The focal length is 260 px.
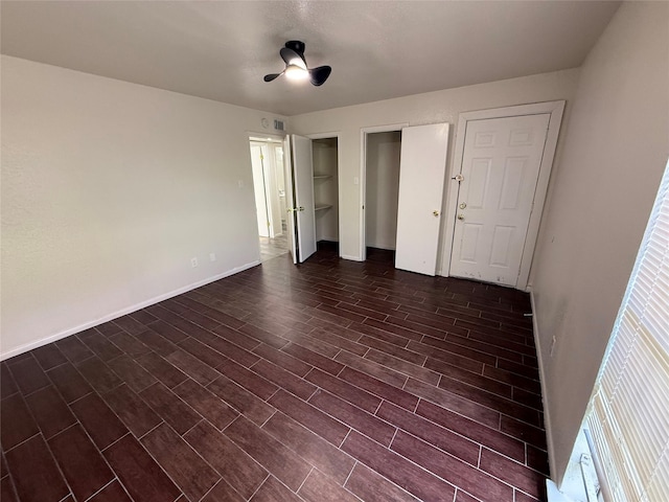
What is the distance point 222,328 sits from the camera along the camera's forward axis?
256cm

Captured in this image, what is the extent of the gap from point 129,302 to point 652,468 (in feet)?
12.6

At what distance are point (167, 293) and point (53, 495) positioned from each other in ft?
7.26

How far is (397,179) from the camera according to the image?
468cm

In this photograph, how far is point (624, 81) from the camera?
1313mm

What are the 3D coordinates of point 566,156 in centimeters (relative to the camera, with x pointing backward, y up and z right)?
(-252, 91, 224)

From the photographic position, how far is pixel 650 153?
912mm

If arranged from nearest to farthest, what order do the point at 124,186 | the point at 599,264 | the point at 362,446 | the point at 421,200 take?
the point at 599,264 → the point at 362,446 → the point at 124,186 → the point at 421,200

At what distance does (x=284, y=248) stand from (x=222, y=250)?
1653 millimetres

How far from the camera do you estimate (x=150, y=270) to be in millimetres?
3055

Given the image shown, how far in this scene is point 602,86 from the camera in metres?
1.68

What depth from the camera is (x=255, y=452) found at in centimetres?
142

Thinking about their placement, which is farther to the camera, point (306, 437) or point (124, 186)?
point (124, 186)

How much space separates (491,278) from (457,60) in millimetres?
2518

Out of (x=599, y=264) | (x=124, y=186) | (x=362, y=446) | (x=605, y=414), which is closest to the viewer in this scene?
(x=605, y=414)

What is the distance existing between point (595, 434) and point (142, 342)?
10.2 ft

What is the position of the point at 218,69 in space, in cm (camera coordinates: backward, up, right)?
(-243, 169, -107)

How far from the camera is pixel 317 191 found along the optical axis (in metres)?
5.59

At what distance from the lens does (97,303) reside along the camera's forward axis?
2688 millimetres

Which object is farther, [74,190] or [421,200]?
[421,200]

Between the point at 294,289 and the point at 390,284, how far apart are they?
127 centimetres

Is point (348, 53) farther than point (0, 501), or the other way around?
point (348, 53)

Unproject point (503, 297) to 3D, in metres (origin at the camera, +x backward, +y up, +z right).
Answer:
(-3.08, -0.55, 1.99)
